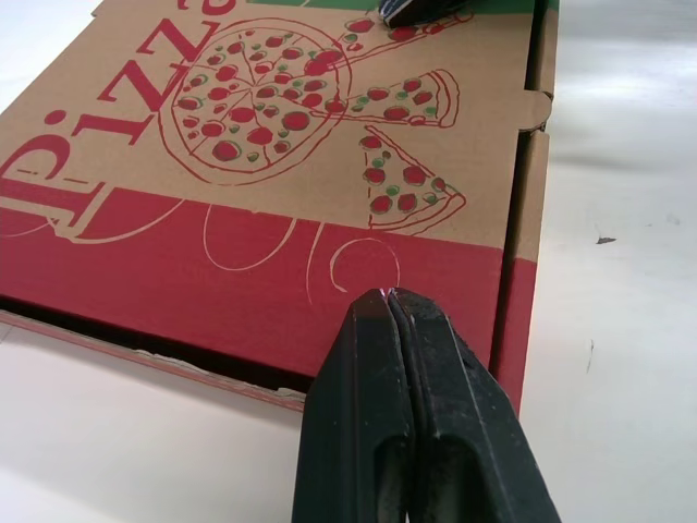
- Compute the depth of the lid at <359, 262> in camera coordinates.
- The camera is 4.8 inches from the lid at <359, 262>.
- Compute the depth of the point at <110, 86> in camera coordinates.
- The camera is 7.1 inches from the point at <110, 86>.
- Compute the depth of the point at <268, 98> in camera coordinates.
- The camera is 6.6 inches from the point at <268, 98>.
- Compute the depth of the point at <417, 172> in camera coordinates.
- The camera is 5.4 inches from the point at <417, 172>.
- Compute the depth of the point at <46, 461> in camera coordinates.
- The camera is 5.2 inches from the point at <46, 461>.
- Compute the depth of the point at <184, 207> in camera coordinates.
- The camera is 5.5 inches from the point at <184, 207>.
